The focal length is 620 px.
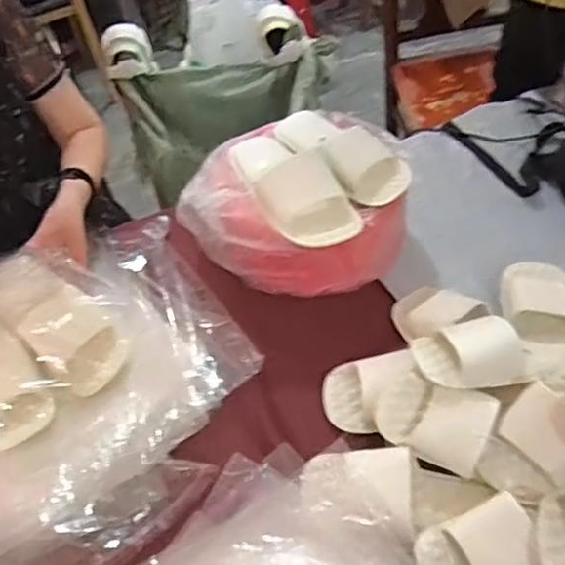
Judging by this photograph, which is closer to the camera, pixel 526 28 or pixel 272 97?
pixel 526 28

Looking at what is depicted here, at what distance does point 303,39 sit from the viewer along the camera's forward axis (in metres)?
1.318

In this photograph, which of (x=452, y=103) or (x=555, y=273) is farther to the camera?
(x=452, y=103)

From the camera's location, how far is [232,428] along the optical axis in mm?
744

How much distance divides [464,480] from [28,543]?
46.4 centimetres

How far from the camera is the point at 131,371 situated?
2.510ft

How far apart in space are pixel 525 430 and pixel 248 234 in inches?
15.41

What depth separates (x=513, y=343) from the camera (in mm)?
669

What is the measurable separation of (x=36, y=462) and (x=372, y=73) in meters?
1.714

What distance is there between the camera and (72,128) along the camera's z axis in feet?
3.321

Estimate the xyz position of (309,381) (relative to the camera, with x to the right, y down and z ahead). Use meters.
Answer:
(0.034, 0.123, 0.777)

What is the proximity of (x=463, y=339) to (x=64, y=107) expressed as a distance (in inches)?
28.31

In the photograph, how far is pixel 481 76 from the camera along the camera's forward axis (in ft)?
4.892

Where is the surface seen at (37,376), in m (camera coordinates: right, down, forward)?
(-0.301, 0.115, 0.765)

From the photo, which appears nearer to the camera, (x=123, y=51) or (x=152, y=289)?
(x=152, y=289)

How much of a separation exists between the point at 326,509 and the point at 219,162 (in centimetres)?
48.7

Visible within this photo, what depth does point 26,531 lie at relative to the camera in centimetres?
65.5

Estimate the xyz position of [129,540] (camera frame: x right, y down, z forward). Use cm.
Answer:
(-16.4, 27.6, 66.2)

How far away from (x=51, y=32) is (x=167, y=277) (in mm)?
1931

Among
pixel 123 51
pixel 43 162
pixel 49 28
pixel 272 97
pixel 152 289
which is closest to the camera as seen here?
pixel 152 289

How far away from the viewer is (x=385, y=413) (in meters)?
0.688

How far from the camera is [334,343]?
2.682 feet

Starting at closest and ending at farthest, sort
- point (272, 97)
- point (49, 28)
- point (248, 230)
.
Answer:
point (248, 230)
point (272, 97)
point (49, 28)
